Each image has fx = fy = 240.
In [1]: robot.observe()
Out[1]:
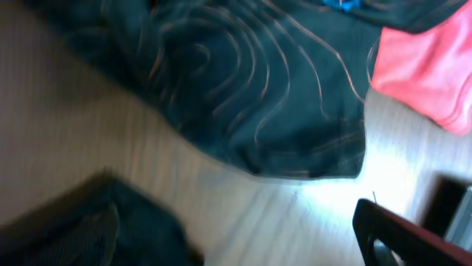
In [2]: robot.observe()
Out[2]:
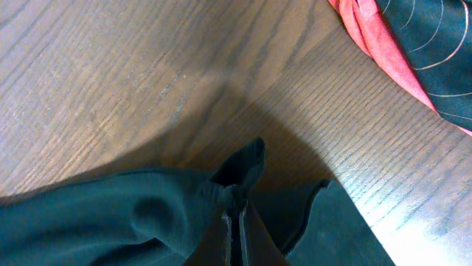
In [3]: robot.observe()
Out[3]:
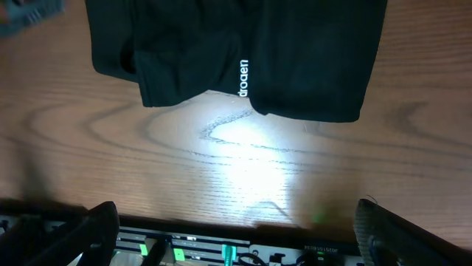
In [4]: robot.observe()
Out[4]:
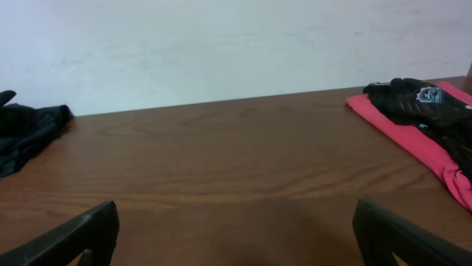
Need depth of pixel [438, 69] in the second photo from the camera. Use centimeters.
16.3
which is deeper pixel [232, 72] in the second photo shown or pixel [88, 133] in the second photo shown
pixel [88, 133] in the second photo shown
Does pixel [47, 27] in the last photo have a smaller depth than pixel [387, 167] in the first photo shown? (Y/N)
N
